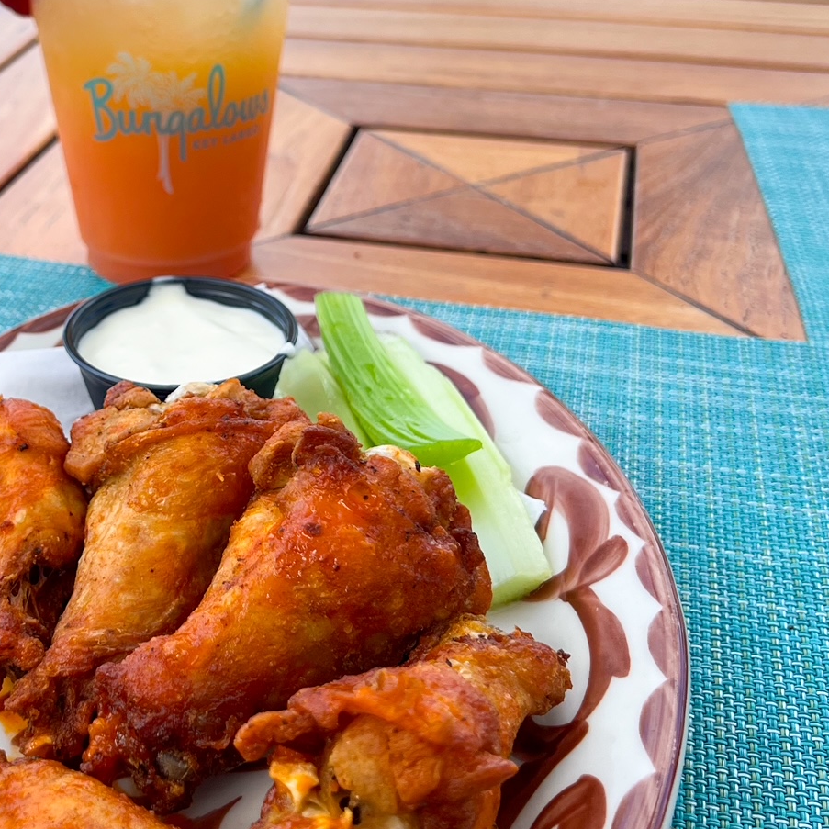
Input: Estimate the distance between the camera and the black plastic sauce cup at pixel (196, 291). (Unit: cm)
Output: 52.3 cm
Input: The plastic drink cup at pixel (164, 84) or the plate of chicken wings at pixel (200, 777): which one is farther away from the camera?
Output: The plastic drink cup
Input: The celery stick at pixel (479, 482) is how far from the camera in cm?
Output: 44.2 cm
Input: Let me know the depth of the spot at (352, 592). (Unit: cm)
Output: 36.5 cm
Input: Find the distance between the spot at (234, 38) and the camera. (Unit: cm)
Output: 55.7 cm
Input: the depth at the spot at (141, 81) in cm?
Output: 55.7 cm
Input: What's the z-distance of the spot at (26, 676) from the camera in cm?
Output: 38.1 cm
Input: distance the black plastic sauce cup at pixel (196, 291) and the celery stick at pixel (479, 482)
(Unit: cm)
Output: 12.3 cm
